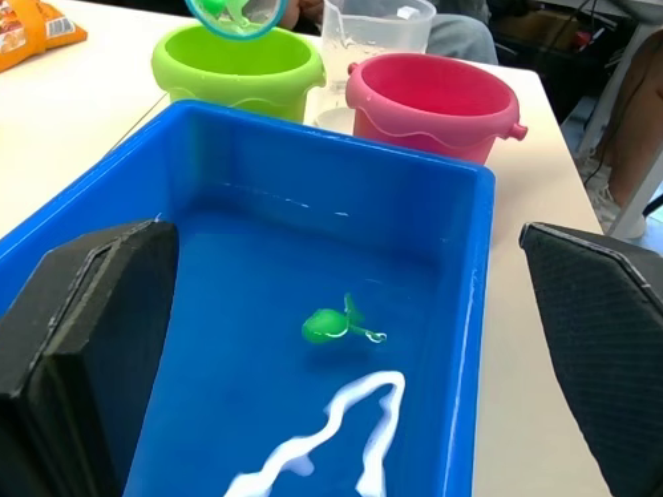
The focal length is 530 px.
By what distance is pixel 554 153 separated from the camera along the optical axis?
495 mm

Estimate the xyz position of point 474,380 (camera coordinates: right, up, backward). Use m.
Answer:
(0.051, -0.047, -0.185)

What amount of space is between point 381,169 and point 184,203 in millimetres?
132

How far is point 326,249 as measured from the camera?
1.080 feet

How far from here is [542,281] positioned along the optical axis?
9.3 cm

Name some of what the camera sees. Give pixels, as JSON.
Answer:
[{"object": "clear cup", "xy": [378, 29]}]

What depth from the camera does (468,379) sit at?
18.4cm

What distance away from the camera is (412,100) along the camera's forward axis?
415 millimetres

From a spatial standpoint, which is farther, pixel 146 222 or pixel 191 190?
pixel 191 190

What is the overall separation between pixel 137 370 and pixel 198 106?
0.875 feet

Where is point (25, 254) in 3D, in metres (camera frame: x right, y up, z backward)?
(-0.125, -0.002, -0.209)

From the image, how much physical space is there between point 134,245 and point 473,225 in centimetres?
20.0

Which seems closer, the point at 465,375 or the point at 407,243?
the point at 465,375

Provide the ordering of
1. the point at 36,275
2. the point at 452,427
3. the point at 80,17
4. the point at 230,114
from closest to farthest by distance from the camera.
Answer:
the point at 36,275 < the point at 452,427 < the point at 230,114 < the point at 80,17

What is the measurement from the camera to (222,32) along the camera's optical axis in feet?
1.193

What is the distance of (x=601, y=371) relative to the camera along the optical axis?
74mm

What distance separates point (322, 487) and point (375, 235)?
0.163m

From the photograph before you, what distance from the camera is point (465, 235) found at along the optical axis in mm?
251
